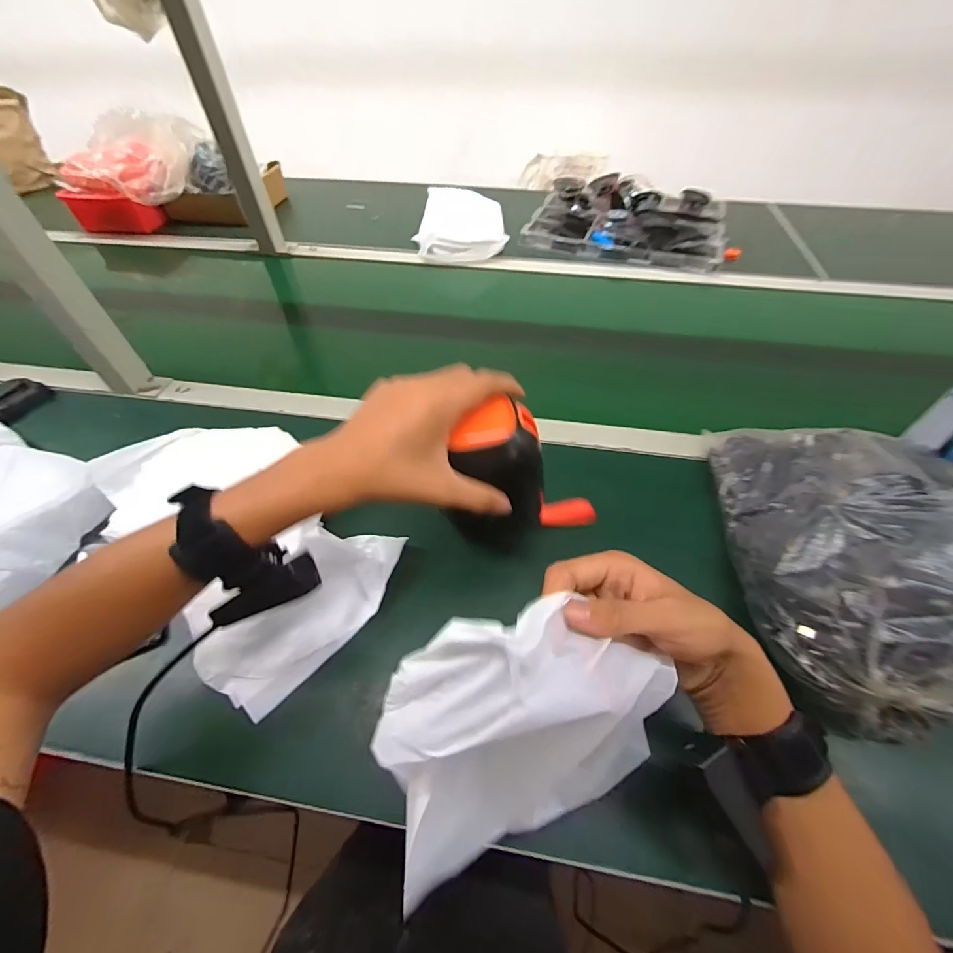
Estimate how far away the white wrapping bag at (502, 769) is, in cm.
25.1
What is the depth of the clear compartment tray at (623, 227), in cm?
92.9
